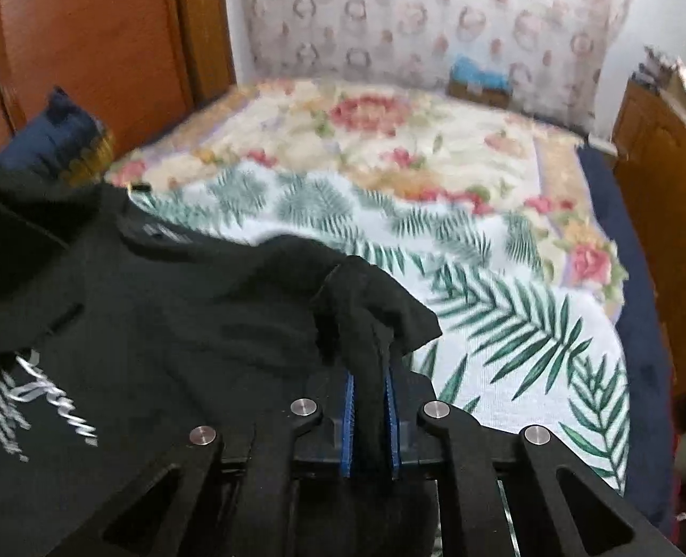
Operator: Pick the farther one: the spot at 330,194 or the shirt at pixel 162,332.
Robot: the spot at 330,194
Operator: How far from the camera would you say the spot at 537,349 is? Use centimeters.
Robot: around 15.9 cm
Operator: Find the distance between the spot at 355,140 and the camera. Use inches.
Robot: around 32.9 in
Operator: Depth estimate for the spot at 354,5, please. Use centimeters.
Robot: around 132.7 cm
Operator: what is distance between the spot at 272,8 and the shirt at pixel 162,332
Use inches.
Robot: around 82.6 in
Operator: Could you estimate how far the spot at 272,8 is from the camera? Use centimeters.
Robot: around 144.2 cm
